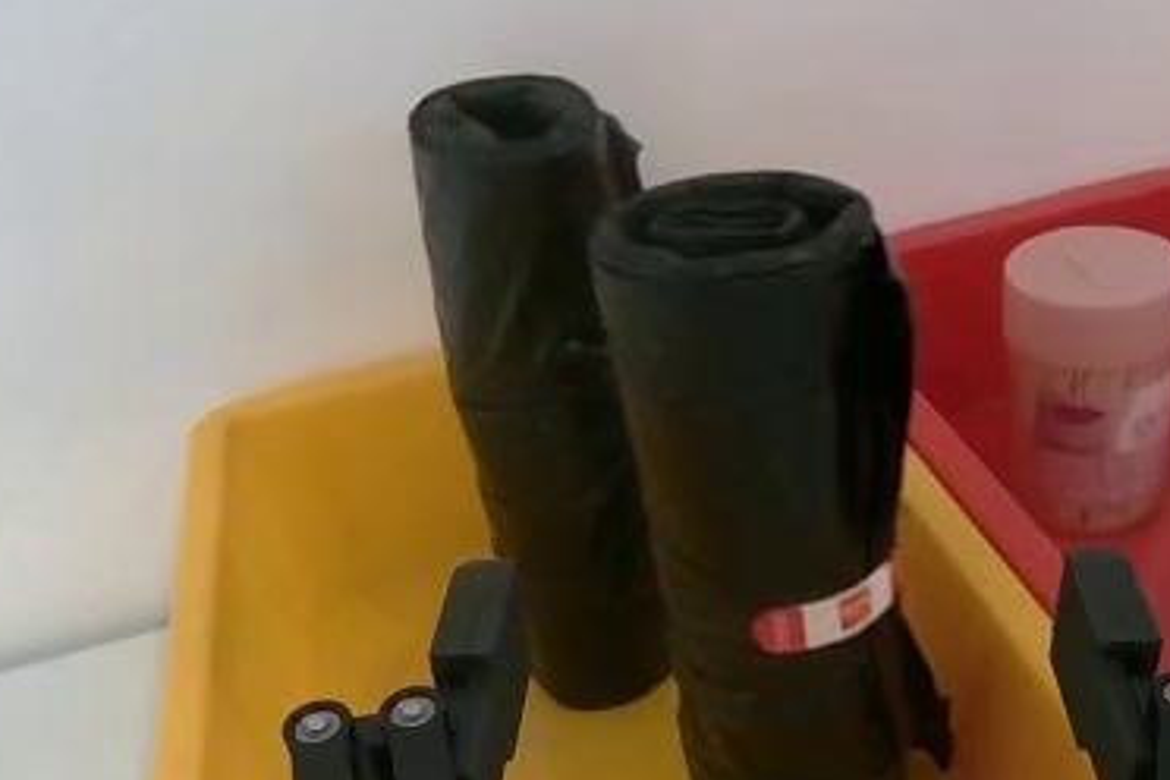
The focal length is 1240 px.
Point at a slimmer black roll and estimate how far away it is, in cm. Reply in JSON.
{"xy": [523, 158], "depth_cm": 25.0}
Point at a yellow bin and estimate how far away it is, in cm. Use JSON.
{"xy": [334, 517], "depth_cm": 37.7}
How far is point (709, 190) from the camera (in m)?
0.217
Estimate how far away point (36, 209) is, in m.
0.311
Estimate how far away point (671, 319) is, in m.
0.194
